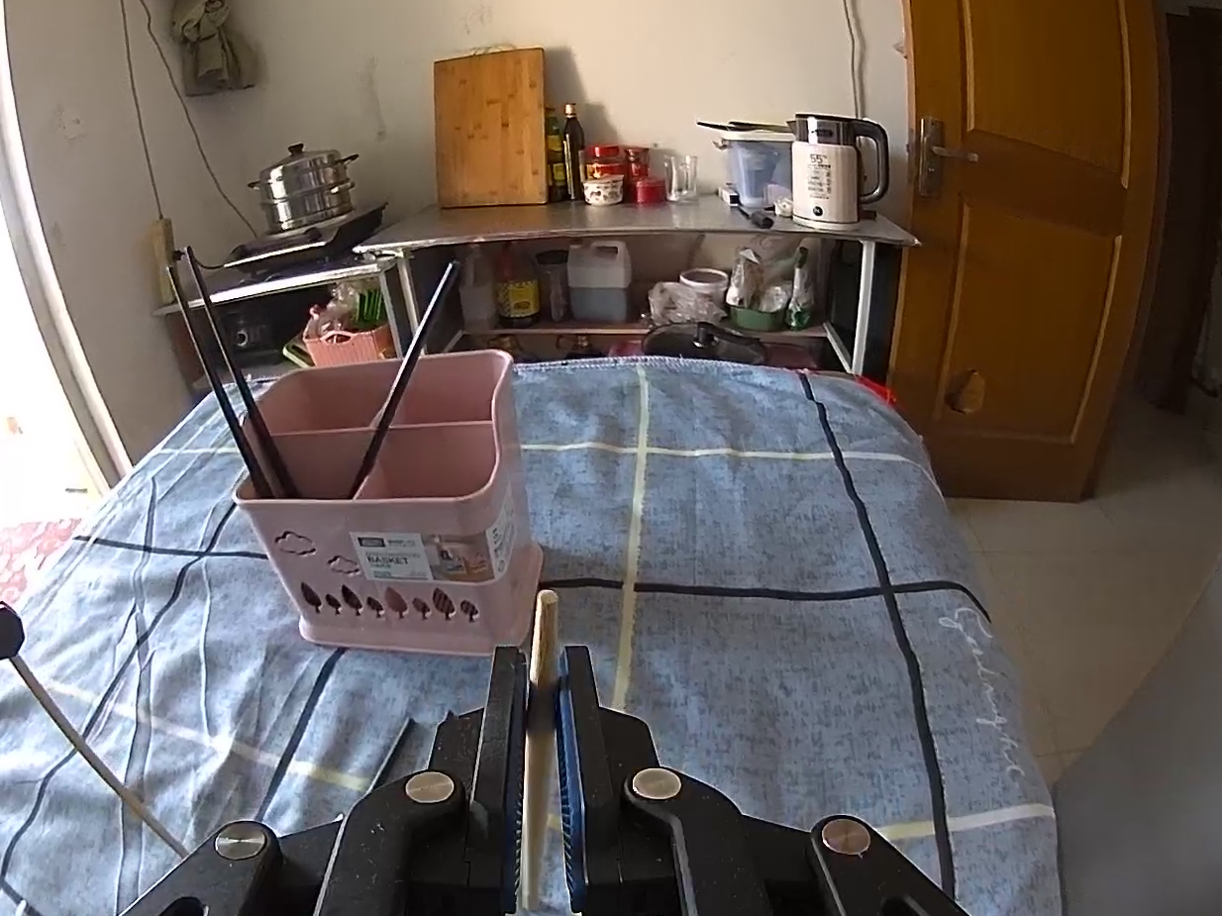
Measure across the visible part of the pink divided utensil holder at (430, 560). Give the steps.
Actual size ≈ 17.0 cm
Edge pixels: (371, 362), (401, 650)
Size in pixels = √((401 − 371)² + (650 − 362)²) = 290 px
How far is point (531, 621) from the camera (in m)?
0.356
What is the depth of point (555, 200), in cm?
144.7
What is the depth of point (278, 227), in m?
1.341
